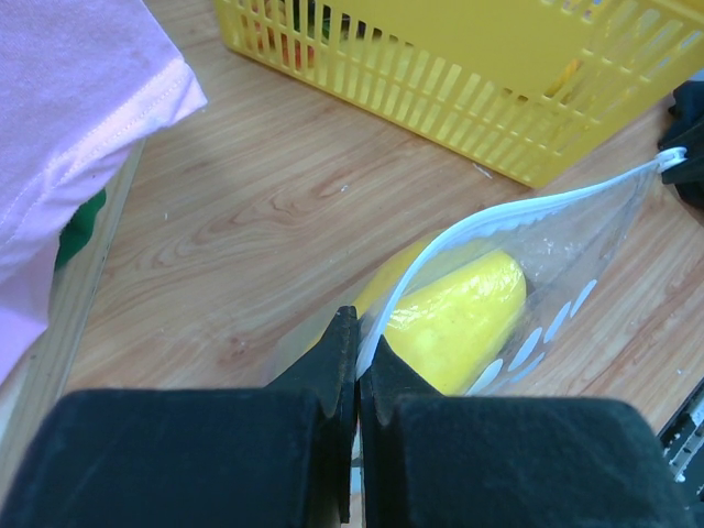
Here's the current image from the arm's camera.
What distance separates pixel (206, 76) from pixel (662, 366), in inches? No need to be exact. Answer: 21 inches
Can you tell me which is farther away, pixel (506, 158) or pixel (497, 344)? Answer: Pixel (506, 158)
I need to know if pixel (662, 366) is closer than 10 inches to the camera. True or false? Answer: False
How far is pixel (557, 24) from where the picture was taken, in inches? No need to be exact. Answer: 12 inches
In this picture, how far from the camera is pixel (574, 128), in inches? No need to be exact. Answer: 14 inches
